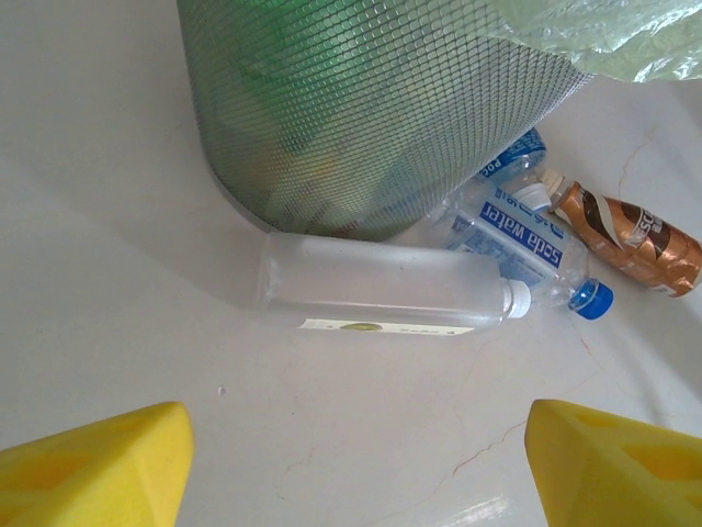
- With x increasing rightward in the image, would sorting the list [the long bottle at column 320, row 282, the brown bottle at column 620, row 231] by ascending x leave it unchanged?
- yes
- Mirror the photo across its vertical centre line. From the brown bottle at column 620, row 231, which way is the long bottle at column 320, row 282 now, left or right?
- right
